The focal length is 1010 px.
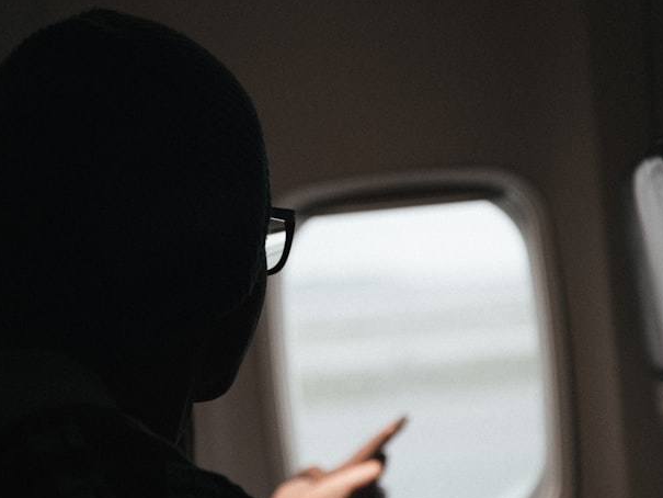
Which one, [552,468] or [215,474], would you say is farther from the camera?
[552,468]

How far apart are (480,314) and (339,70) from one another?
722 millimetres

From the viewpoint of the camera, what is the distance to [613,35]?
2.41 metres

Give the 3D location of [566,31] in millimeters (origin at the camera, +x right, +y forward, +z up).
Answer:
(565, 2445, 525)

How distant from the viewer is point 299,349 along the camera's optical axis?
2670 mm

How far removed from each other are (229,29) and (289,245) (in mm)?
1565

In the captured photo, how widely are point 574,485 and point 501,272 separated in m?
0.57

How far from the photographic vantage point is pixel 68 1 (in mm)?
2459

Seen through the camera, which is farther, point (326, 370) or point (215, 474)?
point (326, 370)

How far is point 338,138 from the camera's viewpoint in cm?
251

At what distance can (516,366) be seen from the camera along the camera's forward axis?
2662 millimetres

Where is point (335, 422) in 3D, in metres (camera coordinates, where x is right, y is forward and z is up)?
(0.01, 2.69, -0.46)

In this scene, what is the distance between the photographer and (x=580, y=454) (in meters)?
2.63

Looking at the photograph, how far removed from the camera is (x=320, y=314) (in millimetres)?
2639

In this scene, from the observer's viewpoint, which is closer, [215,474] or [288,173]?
[215,474]

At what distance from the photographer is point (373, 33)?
8.13ft

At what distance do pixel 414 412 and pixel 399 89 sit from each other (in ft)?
2.78

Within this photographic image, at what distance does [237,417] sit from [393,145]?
0.81 m

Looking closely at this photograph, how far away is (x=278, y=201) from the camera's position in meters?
2.53

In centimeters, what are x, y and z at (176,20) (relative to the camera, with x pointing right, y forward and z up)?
(-38, 246, 57)

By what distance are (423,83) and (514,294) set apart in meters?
0.59
